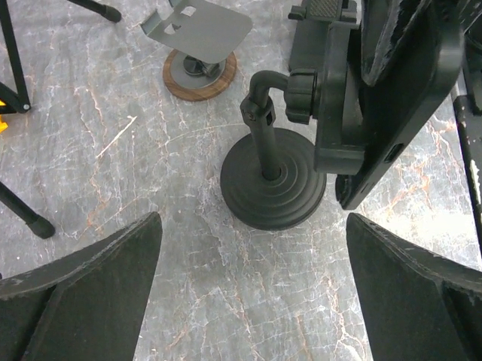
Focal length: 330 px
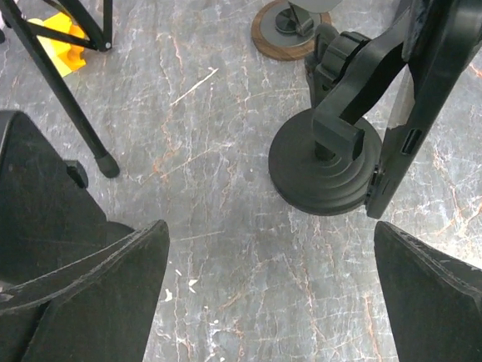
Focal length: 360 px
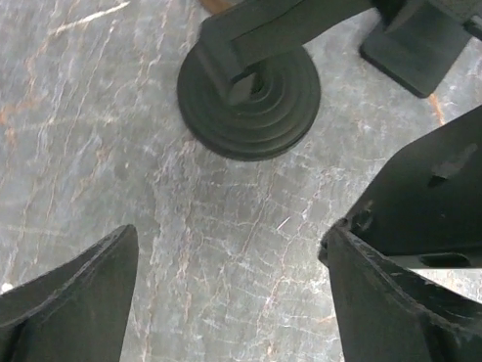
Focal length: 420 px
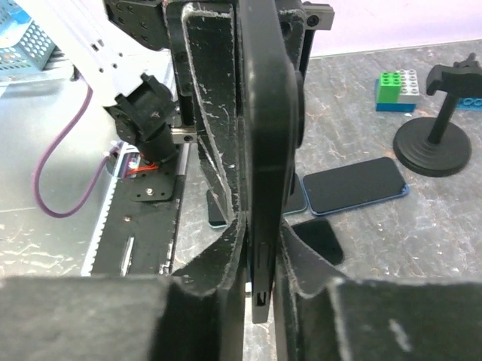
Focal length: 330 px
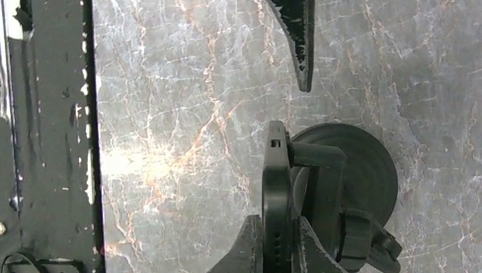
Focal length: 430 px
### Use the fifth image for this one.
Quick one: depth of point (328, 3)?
13.9 inches

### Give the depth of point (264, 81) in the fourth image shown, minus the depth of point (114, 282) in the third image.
-2.3 inches

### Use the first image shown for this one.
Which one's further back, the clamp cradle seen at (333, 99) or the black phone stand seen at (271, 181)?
The black phone stand

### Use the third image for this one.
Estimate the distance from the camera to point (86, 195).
12.5 inches

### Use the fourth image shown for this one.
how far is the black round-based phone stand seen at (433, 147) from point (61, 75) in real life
31.3 inches

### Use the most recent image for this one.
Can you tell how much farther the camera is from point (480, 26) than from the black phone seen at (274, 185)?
9.6 inches

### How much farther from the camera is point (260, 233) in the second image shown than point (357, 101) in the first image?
7.4 inches

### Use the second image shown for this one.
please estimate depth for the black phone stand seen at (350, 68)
6.3 inches

